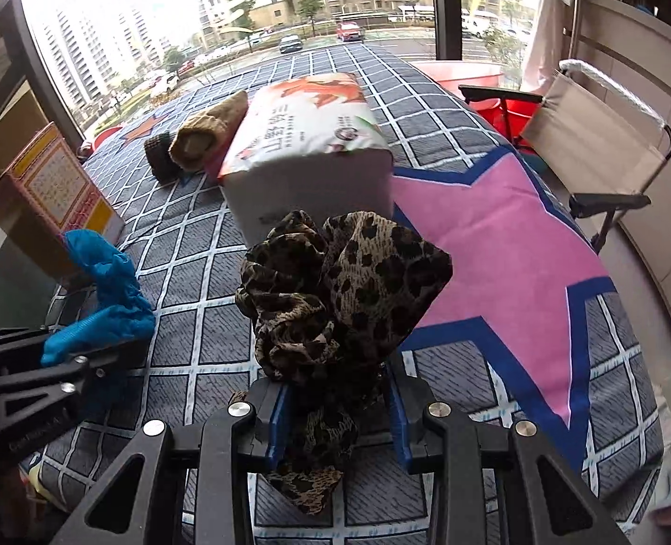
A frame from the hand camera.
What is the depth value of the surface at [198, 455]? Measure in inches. Estimated at 2.5 inches.
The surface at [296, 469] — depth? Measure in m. Depth: 0.091 metres.
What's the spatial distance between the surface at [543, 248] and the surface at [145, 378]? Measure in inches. The distance is about 10.1 inches.
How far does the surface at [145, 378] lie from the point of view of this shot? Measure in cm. That's 14.4 centimetres.
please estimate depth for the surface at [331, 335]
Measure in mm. Roughly 93 millimetres from the viewpoint.
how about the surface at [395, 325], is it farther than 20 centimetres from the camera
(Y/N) N
